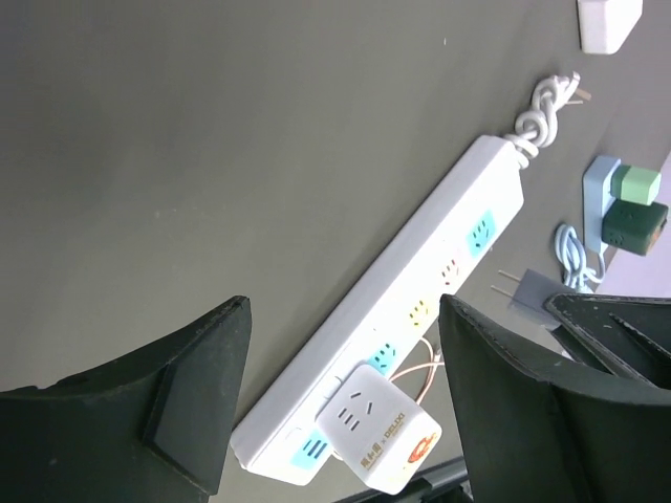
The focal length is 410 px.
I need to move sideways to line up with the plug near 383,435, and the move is 1.0 inches to the right.
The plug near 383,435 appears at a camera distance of 9.6 inches.
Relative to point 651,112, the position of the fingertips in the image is lower.
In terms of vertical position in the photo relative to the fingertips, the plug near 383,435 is further down.
